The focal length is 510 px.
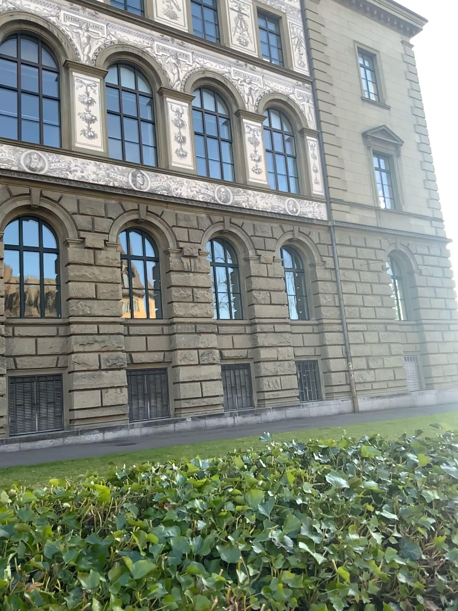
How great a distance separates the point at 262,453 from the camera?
5.59 ft

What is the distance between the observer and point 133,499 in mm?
1337

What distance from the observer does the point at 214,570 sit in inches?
43.0

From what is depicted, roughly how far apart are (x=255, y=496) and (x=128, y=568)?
0.44 metres

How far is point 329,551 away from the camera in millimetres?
1214

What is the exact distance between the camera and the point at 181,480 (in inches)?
56.2

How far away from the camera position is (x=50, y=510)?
1.22m

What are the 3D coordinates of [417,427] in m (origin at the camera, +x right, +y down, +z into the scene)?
(0.86, 0.58, 2.31)

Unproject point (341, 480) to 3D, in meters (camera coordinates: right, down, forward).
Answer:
(0.35, 0.55, 1.55)

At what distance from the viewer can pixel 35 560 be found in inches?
39.8

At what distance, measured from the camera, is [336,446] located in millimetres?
1835

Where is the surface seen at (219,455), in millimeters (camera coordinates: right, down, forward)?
(-27, 502, 1628)

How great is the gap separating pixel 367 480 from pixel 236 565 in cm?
66

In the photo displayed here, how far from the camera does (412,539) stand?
4.65ft
